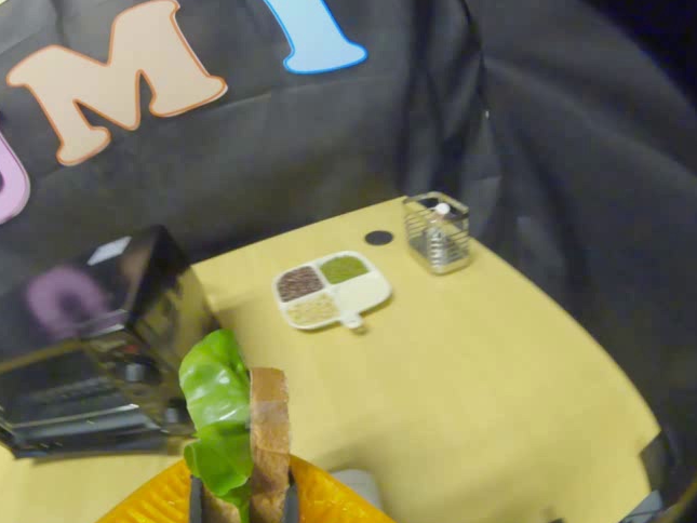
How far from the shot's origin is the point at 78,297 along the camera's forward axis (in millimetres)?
273

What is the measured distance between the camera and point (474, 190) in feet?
3.035

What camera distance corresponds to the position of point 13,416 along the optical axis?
26.6cm

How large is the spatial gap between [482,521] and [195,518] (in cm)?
27.4

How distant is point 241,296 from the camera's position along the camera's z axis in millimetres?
567

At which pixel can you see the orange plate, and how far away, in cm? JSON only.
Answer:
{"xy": [150, 512], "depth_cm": 6.4}

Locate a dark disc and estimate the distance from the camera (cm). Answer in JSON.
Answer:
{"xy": [378, 237], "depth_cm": 67.2}

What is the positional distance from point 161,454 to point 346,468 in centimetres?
20.7

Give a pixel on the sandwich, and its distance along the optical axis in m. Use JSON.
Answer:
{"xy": [248, 453], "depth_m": 0.096}

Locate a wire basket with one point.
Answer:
(438, 232)

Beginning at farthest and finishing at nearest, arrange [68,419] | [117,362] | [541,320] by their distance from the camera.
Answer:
[541,320] → [68,419] → [117,362]

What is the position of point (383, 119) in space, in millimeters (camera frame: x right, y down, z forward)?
(95, -352, 716)

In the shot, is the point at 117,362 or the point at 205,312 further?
the point at 205,312

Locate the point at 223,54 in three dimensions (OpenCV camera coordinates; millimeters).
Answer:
(-190, -465, 537)

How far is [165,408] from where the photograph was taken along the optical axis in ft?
0.915

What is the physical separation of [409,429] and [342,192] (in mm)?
589

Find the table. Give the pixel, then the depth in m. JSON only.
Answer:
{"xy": [496, 388], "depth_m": 0.344}

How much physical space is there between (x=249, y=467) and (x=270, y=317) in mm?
424

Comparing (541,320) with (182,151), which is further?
(182,151)

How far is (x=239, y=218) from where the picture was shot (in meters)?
0.733

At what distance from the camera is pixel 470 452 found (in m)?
0.280

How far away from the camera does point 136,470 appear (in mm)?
268
